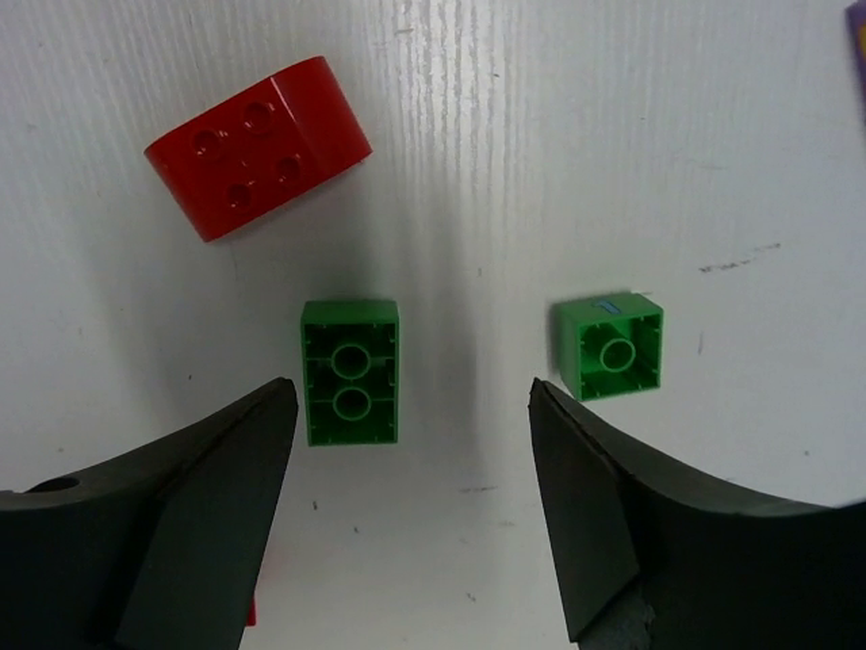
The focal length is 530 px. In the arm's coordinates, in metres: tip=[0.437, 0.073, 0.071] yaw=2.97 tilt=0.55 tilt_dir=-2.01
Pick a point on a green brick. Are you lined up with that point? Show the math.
Green brick: at (349, 337)
Where the gripper would land: (399, 349)
Error right in the image ≈ -0.017 m
Error up in the image ≈ 0.004 m
Image right, in the arm's axes = (cos(yaw), sin(yaw)) = (cos(2.97), sin(2.97)) = (-0.985, 0.171)
Image up, in the arm's axes = (-sin(yaw), cos(yaw)) = (-0.171, -0.985)
Move = error right · image right + error up · image up = -0.017 · (-0.985, 0.171) + 0.004 · (-0.171, -0.985) = (0.016, -0.007) m
New position = tip + move = (0.437, 0.073) + (0.016, -0.007) = (0.453, 0.066) m
Length of the move = √(0.016² + (-0.007)²) = 0.017 m
Lined up (within 0.02 m)? 0.017 < 0.02, so yes
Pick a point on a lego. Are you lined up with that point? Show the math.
Lego: at (284, 136)
Where the gripper would land: (399, 349)
Error right in the image ≈ -0.033 m
Error up in the image ≈ 0.067 m
Image right, in the arm's axes = (cos(yaw), sin(yaw)) = (cos(2.97), sin(2.97)) = (-0.985, 0.171)
Image up, in the arm's axes = (-sin(yaw), cos(yaw)) = (-0.171, -0.985)
Move = error right · image right + error up · image up = -0.033 · (-0.985, 0.171) + 0.067 · (-0.171, -0.985) = (0.021, -0.072) m
New position = tip + move = (0.437, 0.073) + (0.021, -0.072) = (0.458, 0.001) m
Length of the move = √(0.021² + (-0.072)²) = 0.075 m
Lined up (within 0.02 m)? 0.075 ≥ 0.02, so no
